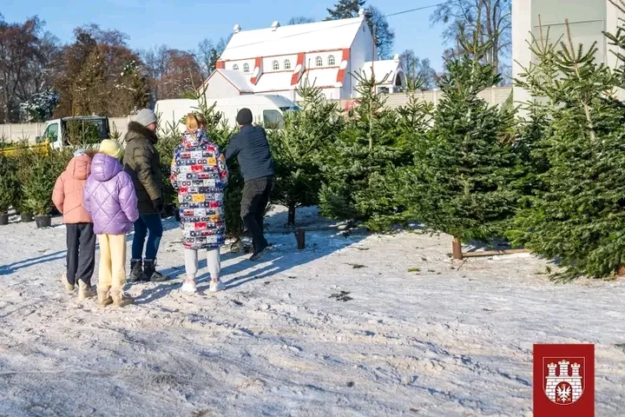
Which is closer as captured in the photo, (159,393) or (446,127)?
(159,393)

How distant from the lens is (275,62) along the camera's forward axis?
58344 millimetres

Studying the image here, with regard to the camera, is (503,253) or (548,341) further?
(503,253)

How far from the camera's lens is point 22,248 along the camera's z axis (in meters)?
10.3

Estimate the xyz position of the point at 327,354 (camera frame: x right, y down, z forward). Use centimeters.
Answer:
(11, 103, 461)

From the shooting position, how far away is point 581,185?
635 centimetres

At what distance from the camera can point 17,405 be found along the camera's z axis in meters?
3.84

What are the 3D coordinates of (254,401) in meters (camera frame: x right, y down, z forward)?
(-0.34, 1.13, 3.81)

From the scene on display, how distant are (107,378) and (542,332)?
313cm

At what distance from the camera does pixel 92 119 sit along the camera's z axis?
2350 centimetres

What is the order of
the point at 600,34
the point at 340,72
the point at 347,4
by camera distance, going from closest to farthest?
the point at 600,34
the point at 340,72
the point at 347,4

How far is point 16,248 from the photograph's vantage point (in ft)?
33.8

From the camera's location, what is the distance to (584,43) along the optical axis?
15828 millimetres

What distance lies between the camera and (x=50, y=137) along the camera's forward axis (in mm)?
21984

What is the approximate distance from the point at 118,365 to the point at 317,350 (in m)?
1.39

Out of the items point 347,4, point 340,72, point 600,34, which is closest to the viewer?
point 600,34

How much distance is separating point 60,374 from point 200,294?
228cm

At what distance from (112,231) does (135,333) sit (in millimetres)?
1185

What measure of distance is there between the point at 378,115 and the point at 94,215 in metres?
5.21

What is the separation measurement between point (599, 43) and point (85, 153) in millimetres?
13674

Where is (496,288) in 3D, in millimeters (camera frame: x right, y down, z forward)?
(1829, 800, 6508)

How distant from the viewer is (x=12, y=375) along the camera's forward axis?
436cm

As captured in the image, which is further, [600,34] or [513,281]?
[600,34]
